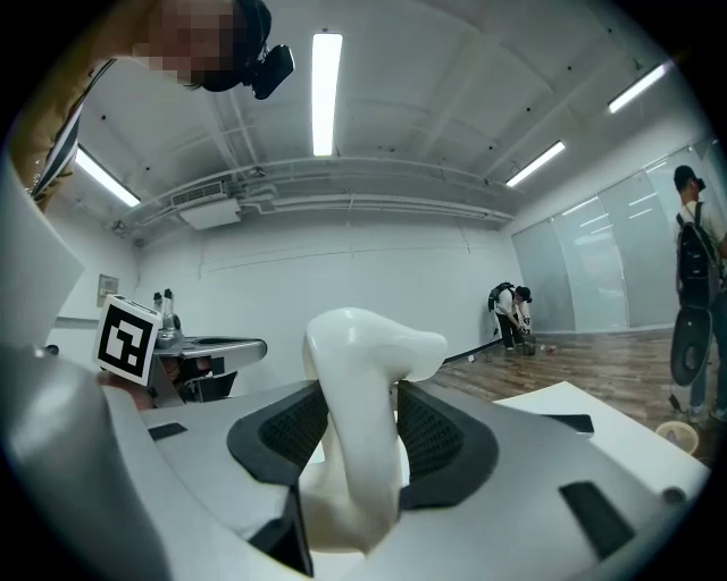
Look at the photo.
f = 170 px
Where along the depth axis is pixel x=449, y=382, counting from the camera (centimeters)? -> about 206.6 cm
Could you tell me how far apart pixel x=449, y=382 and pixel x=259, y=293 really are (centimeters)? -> about 297.3 cm
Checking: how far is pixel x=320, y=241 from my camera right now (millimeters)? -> about 2583 mm
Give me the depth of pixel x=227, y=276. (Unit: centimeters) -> about 219.1 cm
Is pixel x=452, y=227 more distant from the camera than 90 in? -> yes
